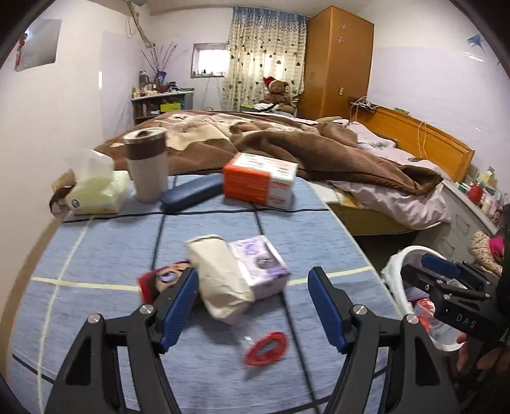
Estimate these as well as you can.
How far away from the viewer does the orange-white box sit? About 13.5 inches.
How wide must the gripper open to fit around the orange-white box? About 5.1 inches.
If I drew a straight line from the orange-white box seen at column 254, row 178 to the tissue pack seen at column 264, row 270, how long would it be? About 7.3 inches.
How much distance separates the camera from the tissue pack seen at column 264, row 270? About 8.2 inches.
